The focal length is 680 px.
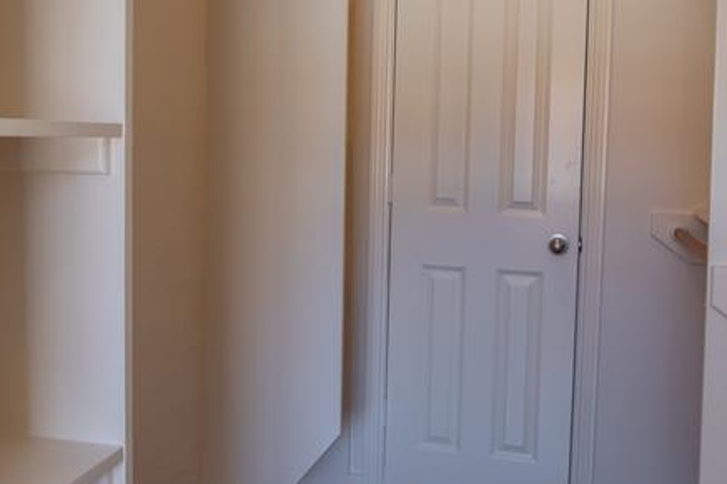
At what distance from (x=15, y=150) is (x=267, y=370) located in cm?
117

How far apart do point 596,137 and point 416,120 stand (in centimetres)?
61

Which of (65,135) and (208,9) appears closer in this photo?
(65,135)

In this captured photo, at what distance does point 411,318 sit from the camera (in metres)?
2.44

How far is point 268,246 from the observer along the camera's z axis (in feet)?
6.62

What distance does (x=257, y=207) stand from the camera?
2021 millimetres

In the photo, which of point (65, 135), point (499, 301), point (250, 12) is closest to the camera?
point (65, 135)

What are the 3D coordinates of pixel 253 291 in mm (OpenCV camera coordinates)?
(-316, 135, 2069)

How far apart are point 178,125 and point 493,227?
3.52 feet

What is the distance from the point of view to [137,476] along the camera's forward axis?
6.21ft

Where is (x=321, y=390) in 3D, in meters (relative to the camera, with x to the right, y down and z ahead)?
(-0.11, 0.41, 2.00)

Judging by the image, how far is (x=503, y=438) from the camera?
7.89ft

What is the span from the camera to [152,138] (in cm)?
182

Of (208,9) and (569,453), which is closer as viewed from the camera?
(208,9)

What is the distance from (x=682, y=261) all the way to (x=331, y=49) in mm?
1311

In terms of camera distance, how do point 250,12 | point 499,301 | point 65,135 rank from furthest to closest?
1. point 499,301
2. point 250,12
3. point 65,135

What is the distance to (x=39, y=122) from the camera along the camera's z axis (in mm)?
832

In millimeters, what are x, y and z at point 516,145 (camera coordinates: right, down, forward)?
(523, -334, 2252)

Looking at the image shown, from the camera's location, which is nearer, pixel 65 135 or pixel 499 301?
pixel 65 135

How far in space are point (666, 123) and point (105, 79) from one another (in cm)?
177

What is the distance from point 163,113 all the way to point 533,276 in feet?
4.23

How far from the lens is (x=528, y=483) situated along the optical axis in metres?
2.40

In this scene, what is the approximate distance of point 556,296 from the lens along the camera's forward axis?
2291mm
